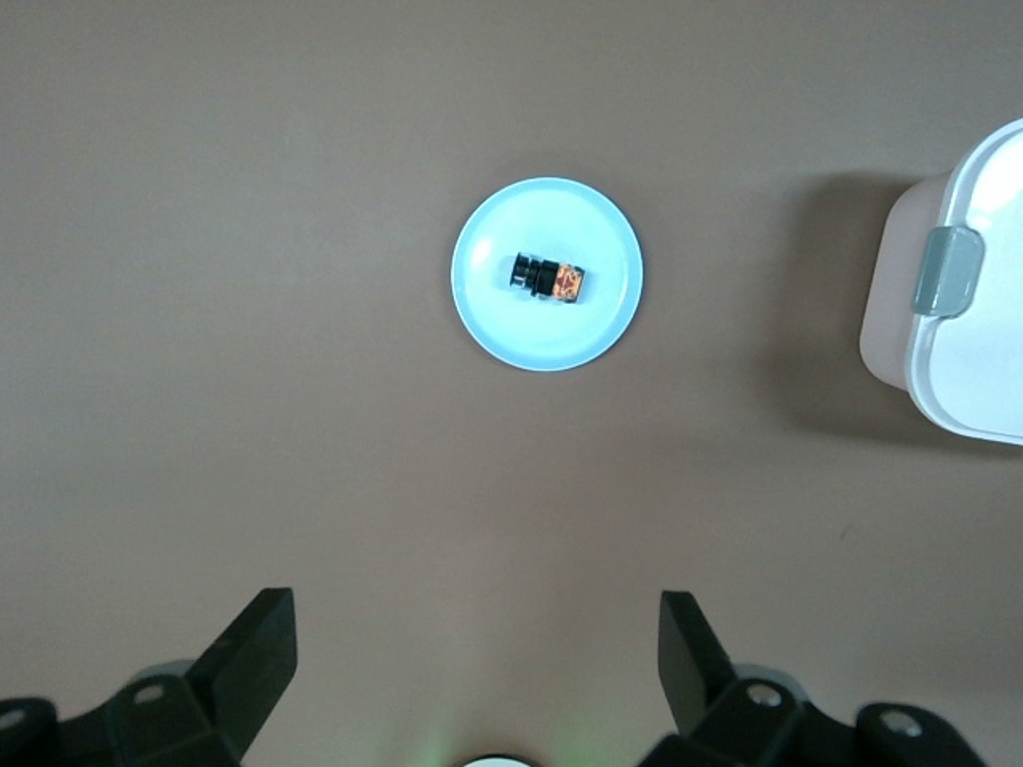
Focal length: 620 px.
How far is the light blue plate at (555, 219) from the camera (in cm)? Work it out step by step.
Actual span ≈ 18.5 cm
Edges: (546, 178), (546, 369)
Span in pixels = 369 − 178 = 191 px
Depth = focal length × actual span ÷ span in pixels = 620 × 18.5 ÷ 191 = 60.1 cm
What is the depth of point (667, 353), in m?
0.628
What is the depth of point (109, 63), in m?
0.607
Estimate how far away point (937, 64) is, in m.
0.572
